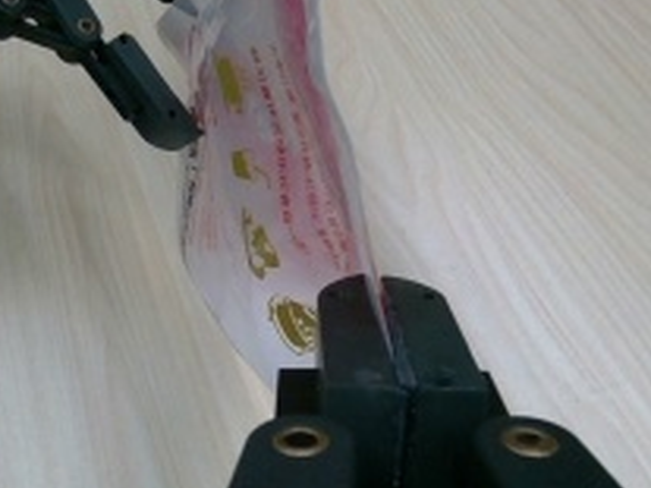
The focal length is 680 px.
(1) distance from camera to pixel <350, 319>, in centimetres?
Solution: Roughly 9.7 cm.
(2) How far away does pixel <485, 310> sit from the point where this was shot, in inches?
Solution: Roughly 13.2 in.
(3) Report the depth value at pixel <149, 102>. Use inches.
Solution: Roughly 8.7 in.
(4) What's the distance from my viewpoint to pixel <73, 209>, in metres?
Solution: Roughly 0.367 m.
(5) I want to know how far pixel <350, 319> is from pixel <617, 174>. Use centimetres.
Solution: Roughly 32.8 cm.
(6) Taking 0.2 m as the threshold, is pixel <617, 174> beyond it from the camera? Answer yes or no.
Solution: Yes.
